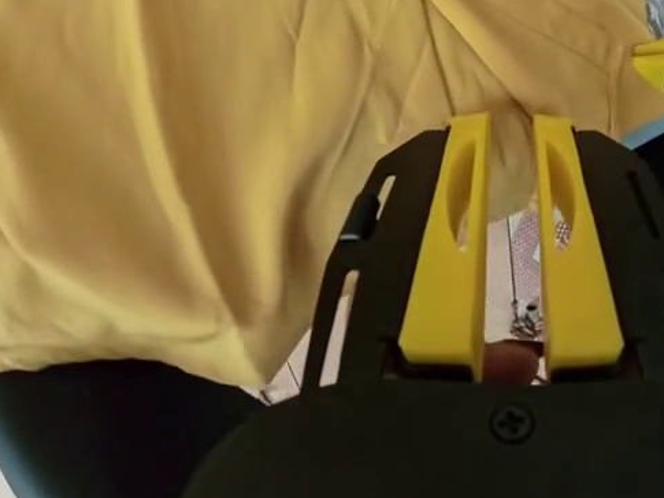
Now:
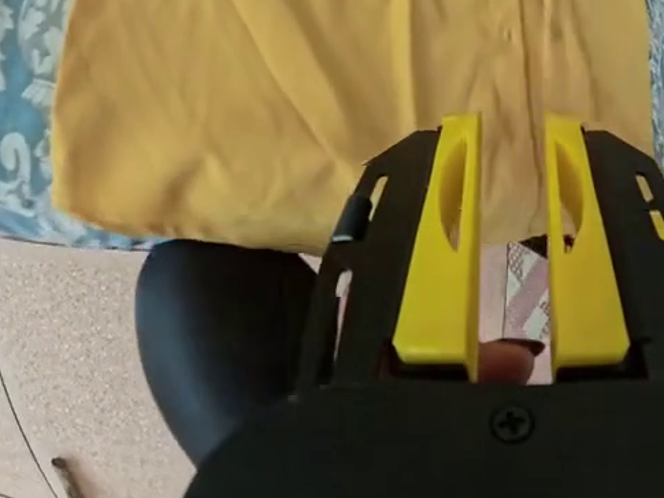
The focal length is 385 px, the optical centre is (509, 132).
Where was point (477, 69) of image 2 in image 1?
out of view
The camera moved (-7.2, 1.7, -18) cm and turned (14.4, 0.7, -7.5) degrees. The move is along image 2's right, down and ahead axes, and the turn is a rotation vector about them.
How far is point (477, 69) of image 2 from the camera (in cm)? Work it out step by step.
In image 1: out of view, so can't triangulate
Depth ≈ 36.9 cm
